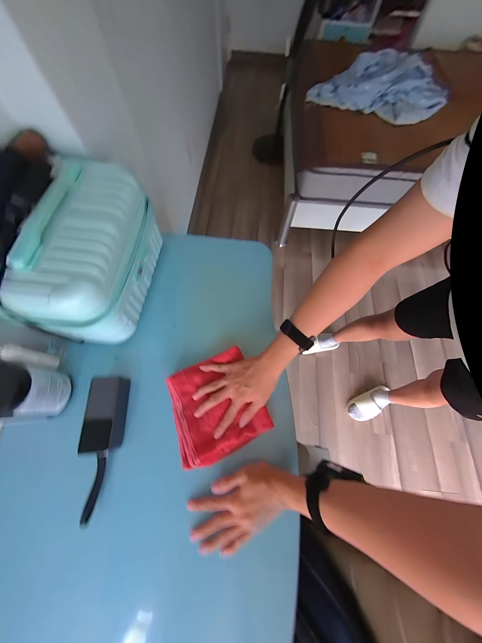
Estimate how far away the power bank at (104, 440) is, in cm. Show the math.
Edge pixels: (113, 376), (84, 526)
Actual span: about 27.5 cm
Apparent span = sqrt((113 - 84)^2 + (526 - 376)^2) = 153 px
Focal length: about 210 px
Distance = focal length * actual span / apparent span = 210 * 27.5 / 153 = 37.7 cm
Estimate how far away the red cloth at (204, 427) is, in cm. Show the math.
Edge pixels: (180, 457), (271, 416)
Actual span: about 19.3 cm
Apparent span = sqrt((271 - 180)^2 + (457 - 416)^2) = 100 px
Distance = focal length * actual span / apparent span = 210 * 19.3 / 100 = 40.5 cm
